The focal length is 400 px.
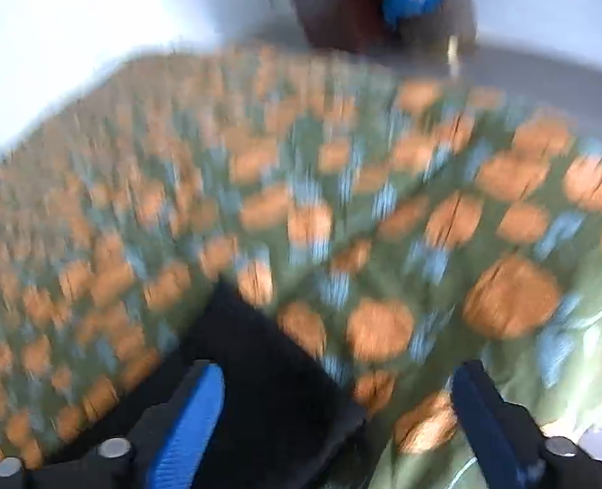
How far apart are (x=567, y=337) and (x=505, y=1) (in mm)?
1833

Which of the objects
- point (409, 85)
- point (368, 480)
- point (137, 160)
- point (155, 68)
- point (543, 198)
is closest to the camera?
point (368, 480)

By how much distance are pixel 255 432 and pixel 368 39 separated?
6.225ft

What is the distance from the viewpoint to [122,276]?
1.185 ft

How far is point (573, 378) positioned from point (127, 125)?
758mm

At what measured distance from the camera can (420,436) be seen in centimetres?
15.0

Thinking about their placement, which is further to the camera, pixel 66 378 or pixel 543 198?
pixel 66 378

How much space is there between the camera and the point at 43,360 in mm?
323

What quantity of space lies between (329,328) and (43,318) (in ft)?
1.115

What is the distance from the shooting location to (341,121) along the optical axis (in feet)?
1.249

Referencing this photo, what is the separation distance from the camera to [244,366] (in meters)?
0.216

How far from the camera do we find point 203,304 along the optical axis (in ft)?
0.914

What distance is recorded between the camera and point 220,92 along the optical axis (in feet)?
1.923

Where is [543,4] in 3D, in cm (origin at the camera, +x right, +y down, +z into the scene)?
(97.9, -102.9, 122.5)

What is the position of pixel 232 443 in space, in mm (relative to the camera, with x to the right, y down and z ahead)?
(-36, 99, 182)

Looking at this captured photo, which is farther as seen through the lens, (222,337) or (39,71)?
(39,71)

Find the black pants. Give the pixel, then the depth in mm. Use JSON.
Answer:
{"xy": [264, 386], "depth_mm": 202}

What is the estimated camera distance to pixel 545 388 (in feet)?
0.449
